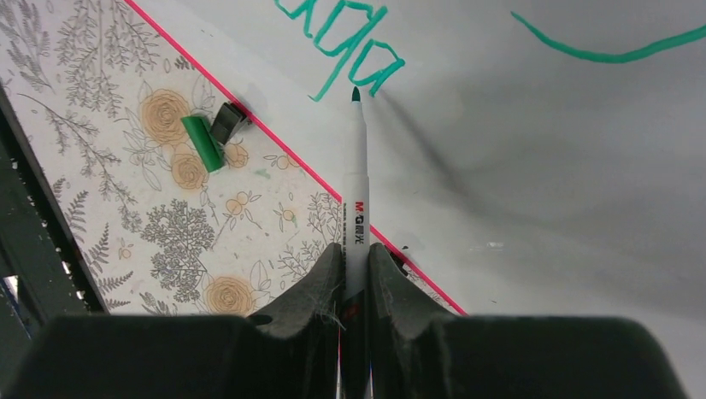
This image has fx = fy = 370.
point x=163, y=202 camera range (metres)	0.285
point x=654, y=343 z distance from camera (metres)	0.032
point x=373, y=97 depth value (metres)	0.248
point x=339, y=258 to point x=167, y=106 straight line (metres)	0.213
